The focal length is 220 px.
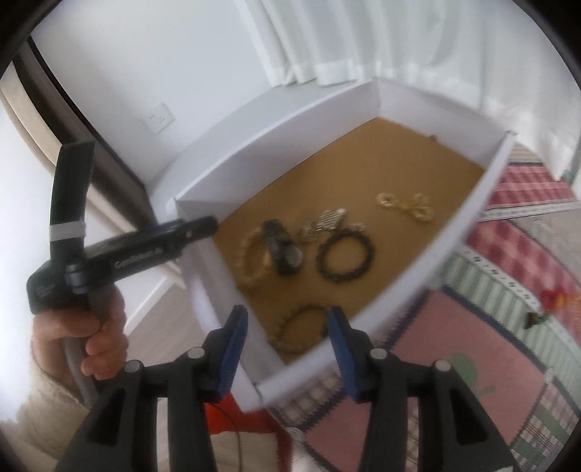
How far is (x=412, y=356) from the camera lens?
0.616 ft

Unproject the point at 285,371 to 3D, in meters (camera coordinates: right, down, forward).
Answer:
(-0.001, 0.081, 0.133)

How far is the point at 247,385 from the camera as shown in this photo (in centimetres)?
13.4

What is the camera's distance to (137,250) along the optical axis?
0.11 m

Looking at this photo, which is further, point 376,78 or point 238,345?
point 376,78

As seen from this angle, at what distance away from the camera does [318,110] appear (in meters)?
0.33

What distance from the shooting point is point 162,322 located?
109.5cm

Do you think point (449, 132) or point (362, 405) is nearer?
point (362, 405)

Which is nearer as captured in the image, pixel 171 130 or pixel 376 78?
pixel 376 78

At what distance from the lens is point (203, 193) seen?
0.33 meters

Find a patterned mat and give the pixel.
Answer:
[508, 327]

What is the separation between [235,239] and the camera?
343mm

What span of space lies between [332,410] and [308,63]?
3.088ft

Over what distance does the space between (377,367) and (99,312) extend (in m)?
0.18

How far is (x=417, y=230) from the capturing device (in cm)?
25.1

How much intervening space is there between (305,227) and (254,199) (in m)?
0.12

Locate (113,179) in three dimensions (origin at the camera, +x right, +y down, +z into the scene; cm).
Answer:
(-50.4, -20.5, 47.9)

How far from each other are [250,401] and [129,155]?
0.81m

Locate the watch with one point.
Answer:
[285,251]
